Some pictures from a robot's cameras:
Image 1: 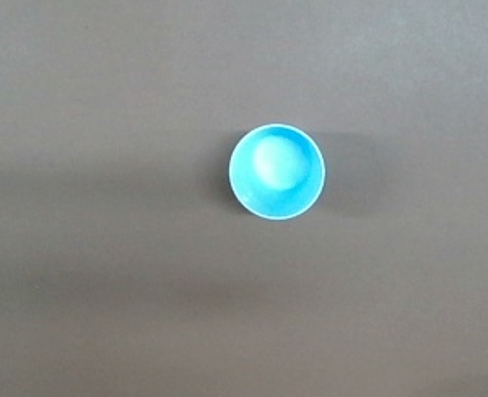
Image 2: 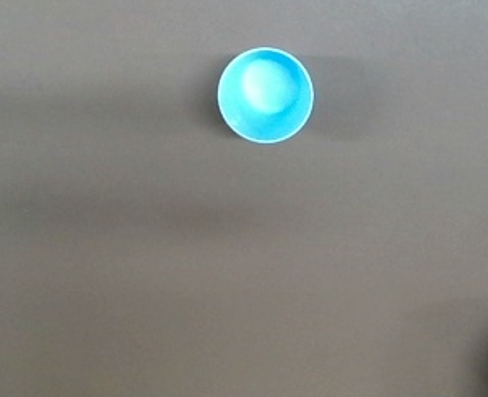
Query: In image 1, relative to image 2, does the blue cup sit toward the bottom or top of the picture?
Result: bottom
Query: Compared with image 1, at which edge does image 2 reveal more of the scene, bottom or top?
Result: bottom
